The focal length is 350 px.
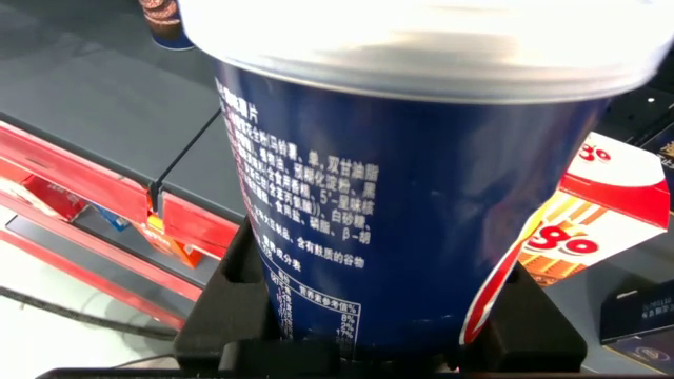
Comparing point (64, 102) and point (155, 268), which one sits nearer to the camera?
point (64, 102)

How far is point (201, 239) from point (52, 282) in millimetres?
1143

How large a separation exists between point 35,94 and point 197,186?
0.200m

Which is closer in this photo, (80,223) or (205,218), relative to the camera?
(205,218)

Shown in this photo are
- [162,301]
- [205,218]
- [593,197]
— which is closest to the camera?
[593,197]

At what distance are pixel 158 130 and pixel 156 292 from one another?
0.833 meters

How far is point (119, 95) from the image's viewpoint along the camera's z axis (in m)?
0.333

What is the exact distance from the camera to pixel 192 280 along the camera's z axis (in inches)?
26.14

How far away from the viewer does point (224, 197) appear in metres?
0.286

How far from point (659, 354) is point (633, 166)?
131 millimetres

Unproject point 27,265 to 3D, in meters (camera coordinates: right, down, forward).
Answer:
(-0.976, 0.250, 1.093)

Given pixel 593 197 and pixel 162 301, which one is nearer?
pixel 593 197

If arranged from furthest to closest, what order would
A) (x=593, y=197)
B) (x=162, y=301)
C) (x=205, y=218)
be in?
(x=162, y=301), (x=205, y=218), (x=593, y=197)

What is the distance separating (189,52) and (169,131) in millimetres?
107

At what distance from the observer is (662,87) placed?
32.6 centimetres

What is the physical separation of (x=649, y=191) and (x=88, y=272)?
3.979 feet

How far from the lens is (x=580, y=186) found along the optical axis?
0.488 feet

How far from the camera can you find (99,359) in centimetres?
100.0

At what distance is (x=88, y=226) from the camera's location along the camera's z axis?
2.281 feet

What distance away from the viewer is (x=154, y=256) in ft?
2.231

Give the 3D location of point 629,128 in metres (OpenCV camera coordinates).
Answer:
(0.314, -0.063, 0.358)

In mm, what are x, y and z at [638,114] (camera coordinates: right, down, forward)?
(315, -76, 349)

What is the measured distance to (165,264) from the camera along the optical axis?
674mm
